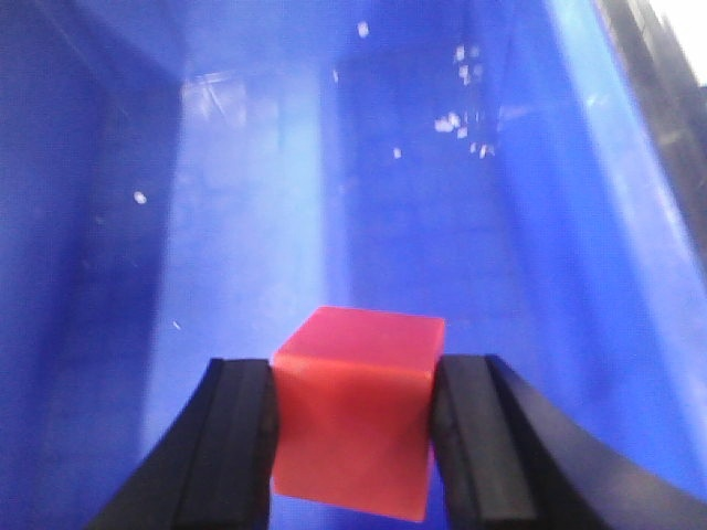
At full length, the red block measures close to 0.045 meters.
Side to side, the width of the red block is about 0.030 meters.
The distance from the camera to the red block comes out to 0.104 meters.
